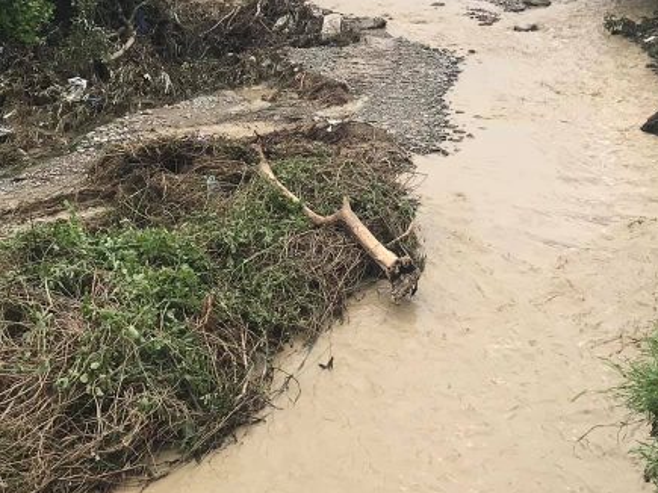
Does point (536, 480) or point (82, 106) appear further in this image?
point (82, 106)

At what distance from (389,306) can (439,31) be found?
37.4 ft

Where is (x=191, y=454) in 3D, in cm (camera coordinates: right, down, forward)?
(-99, 149, 668)

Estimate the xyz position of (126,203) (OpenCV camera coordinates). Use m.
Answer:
(-2.10, -0.45, 9.51)

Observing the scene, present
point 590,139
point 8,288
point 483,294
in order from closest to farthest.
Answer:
1. point 8,288
2. point 483,294
3. point 590,139

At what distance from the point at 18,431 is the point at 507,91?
10.8 meters

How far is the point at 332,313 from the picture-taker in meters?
8.42

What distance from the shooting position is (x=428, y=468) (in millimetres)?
6628

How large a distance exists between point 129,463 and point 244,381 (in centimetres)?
116

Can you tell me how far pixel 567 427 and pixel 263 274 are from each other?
2.80 metres

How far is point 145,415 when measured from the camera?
6562 mm

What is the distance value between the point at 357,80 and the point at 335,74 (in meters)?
0.49

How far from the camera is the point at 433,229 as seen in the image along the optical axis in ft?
33.5

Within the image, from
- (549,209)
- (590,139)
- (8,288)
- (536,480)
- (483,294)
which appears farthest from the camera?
(590,139)

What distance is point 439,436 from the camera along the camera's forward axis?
6.96m

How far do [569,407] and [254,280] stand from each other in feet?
8.91

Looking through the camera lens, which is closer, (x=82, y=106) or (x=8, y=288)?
(x=8, y=288)

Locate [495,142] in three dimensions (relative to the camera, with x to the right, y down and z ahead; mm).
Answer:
(2178, -1390, 12804)

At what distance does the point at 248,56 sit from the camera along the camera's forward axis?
15.5 meters

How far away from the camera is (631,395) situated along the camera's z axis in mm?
6053

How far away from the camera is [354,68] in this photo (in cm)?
1601

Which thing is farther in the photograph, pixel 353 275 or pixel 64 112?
pixel 64 112

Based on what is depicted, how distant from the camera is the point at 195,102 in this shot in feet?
45.8
